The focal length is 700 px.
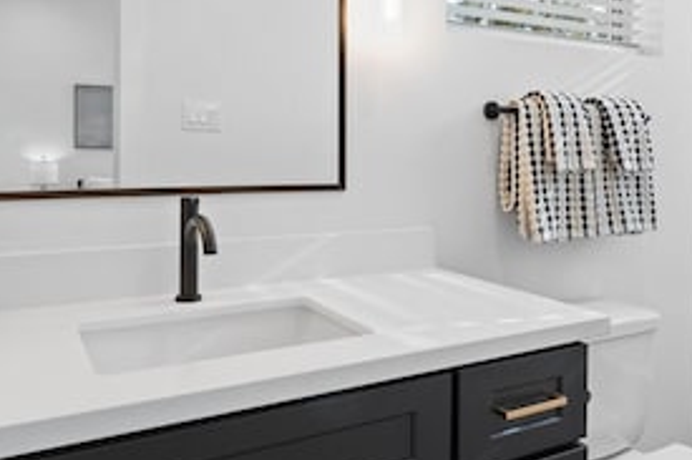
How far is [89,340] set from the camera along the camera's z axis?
4.07 ft

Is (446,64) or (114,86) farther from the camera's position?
(446,64)

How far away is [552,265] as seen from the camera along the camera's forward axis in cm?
197

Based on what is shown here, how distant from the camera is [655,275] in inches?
86.4

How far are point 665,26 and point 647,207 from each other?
2.03ft

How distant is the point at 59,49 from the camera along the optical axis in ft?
4.30

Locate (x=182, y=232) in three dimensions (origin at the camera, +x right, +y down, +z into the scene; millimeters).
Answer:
(-306, -2, 1358)

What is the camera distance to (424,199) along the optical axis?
1741mm

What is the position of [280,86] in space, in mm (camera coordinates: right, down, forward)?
(-140, -321, 1530)

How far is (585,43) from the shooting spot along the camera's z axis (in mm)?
1995

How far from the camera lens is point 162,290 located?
1436mm

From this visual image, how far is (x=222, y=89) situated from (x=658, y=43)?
4.70 ft

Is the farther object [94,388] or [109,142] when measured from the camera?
[109,142]

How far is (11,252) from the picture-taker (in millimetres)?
1305

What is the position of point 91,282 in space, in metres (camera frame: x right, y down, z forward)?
(-0.47, 0.09, 1.37)

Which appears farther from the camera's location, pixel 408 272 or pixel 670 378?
pixel 670 378

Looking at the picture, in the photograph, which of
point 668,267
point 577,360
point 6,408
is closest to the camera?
point 6,408

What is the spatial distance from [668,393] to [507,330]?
1.40 m

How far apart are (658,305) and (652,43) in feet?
2.72

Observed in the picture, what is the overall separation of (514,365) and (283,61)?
810mm

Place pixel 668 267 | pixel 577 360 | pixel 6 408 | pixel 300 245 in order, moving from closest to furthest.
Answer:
pixel 6 408 → pixel 577 360 → pixel 300 245 → pixel 668 267

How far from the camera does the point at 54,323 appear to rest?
1224 mm

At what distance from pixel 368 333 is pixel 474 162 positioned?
2.52 feet
